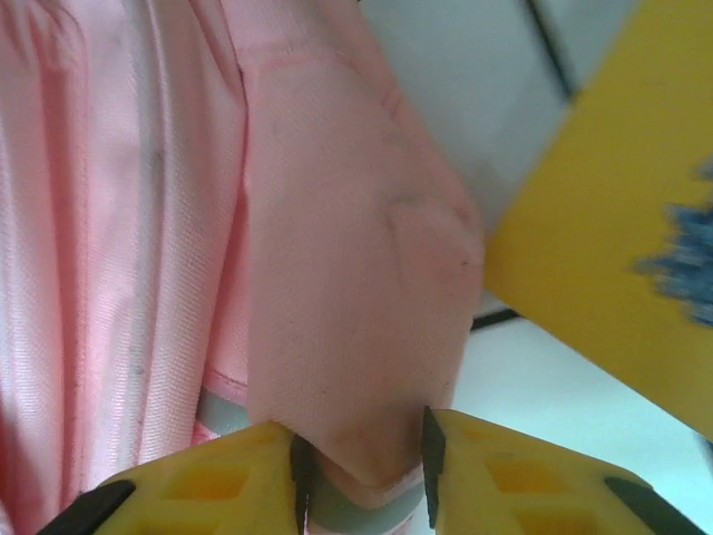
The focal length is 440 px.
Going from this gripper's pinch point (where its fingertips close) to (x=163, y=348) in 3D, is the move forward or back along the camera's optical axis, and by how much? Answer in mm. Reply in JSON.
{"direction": "forward", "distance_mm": 27}

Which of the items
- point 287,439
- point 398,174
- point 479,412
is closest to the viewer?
point 287,439

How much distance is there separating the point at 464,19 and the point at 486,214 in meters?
0.05

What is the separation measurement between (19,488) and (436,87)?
179 mm

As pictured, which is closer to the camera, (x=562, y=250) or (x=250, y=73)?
(x=562, y=250)

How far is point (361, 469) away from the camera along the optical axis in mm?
89

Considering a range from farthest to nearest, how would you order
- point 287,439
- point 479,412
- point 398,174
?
point 479,412
point 398,174
point 287,439

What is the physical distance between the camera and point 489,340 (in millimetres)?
119

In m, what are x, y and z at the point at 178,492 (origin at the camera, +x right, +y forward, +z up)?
(-0.026, 0.063, -0.032)

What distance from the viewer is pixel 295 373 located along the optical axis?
9.1cm

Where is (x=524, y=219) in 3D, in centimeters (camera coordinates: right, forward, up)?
(3.7, 9.7, 1.2)

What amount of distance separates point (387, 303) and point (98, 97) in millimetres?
111

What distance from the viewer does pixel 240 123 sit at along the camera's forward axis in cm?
12.0

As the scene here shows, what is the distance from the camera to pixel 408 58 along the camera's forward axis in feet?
0.40

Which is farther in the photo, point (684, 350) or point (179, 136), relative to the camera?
point (179, 136)

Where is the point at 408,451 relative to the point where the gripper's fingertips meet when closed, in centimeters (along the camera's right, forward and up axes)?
(0.9, 0.2, -0.5)

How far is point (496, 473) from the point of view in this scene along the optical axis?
6.9cm

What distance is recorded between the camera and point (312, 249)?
9.6cm

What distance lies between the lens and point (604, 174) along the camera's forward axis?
0.09 metres

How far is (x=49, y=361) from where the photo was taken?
0.460ft

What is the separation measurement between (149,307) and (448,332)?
0.08m

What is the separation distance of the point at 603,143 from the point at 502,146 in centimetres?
2.8

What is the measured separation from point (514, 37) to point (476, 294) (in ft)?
0.21

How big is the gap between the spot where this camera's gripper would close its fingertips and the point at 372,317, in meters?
0.03

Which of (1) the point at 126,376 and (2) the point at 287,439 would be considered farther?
(1) the point at 126,376

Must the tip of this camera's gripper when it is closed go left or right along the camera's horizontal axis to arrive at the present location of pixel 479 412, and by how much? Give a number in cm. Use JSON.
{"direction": "right", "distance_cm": 3.2}

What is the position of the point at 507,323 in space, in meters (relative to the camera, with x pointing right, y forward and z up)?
(0.040, 0.117, -0.014)
